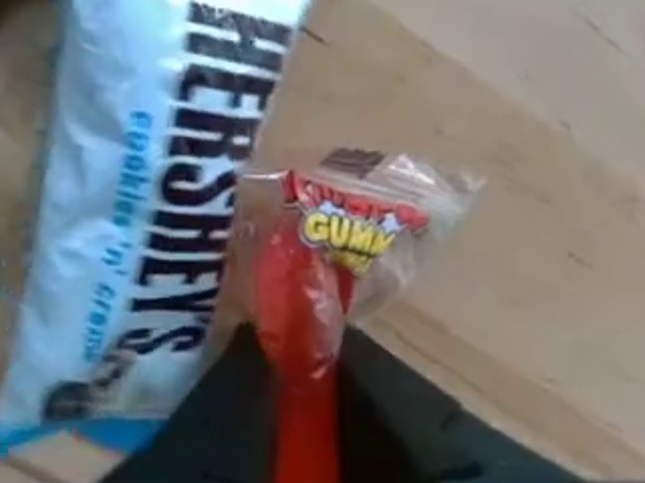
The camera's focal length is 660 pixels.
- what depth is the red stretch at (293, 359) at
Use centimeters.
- Its depth is about 9.0 centimeters.
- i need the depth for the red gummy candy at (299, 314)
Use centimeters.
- Maybe 8.9 centimeters.
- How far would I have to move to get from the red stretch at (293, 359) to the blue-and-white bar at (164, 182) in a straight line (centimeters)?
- It's about 3.1 centimeters.
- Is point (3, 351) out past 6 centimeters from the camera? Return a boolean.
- True
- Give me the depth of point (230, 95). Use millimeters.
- Around 73 millimeters.
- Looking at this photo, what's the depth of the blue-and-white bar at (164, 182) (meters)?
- Somewhere near 0.075 meters.
